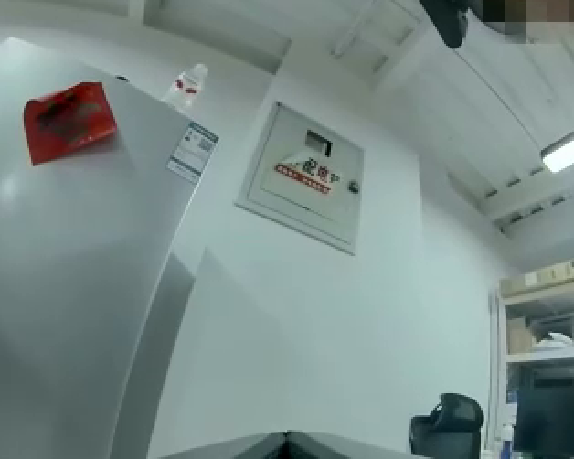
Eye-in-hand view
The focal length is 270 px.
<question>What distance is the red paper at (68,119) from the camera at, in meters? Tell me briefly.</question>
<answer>The camera sees the red paper at (68,119) at a depth of 0.389 meters.</answer>
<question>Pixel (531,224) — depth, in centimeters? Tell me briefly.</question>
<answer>The depth of pixel (531,224) is 218.7 centimeters.</answer>
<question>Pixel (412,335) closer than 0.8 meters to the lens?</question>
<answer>No</answer>
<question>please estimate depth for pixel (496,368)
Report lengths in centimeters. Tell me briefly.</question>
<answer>Pixel (496,368) sits 144.8 centimeters from the camera.</answer>
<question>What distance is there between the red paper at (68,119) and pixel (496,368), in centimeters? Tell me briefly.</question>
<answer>The distance from the red paper at (68,119) to pixel (496,368) is 235.8 centimeters.</answer>
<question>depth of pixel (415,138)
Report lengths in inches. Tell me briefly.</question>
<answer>From where the picture was taken, pixel (415,138) is about 63.7 inches away.</answer>
